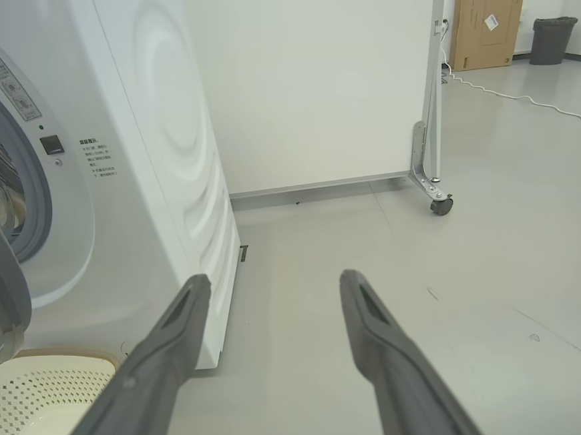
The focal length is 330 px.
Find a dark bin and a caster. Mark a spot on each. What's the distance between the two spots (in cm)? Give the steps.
Dark bin: at (551, 29), depth ~ 236.0 cm
Caster: at (441, 205), depth ~ 96.3 cm
Difference across the image ~ 216.2 cm
Depth difference = 236.0 - 96.3 = 139.7 cm
Total distance = sqrt(difference across the image**2 + depth difference**2) = sqrt(216.2**2 + 139.7**2) = 257.4 cm
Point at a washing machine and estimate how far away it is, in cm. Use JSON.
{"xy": [41, 211], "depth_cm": 44.4}
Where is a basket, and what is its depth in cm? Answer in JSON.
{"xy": [17, 417], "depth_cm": 59.1}
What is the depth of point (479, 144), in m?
1.350
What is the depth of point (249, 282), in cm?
84.9
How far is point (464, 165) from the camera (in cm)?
121.7
